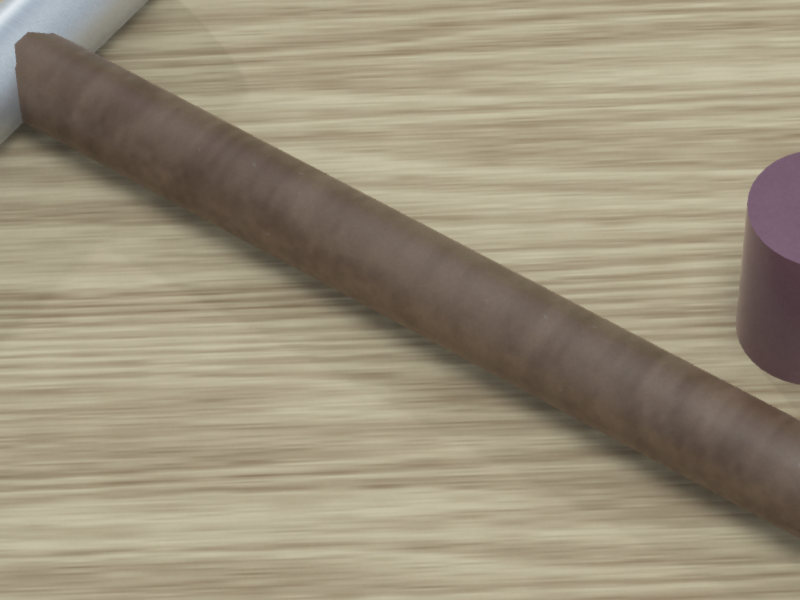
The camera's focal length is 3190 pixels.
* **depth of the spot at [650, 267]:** 31.9 inches.
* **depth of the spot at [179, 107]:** 32.1 inches.
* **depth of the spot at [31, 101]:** 32.5 inches.
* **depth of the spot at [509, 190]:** 32.6 inches.
